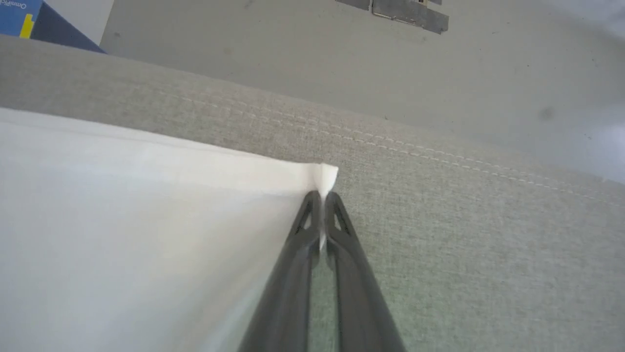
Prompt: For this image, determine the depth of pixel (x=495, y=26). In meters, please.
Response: 0.546 metres

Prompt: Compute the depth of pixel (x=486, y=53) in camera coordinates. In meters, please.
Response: 0.538 metres

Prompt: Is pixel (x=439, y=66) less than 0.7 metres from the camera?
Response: yes

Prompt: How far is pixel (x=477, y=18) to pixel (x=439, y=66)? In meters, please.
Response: 0.168 metres

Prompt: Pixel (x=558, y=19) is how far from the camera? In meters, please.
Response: 0.577 metres

